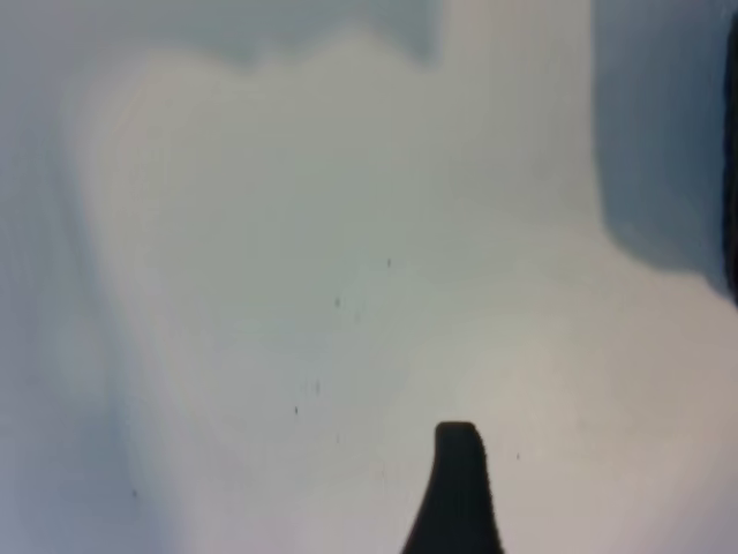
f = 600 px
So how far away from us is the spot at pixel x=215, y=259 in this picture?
around 22.3 cm
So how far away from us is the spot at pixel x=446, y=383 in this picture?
around 23.8 cm
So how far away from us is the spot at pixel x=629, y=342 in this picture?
around 23.4 cm
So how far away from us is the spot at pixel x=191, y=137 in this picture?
around 21.1 cm
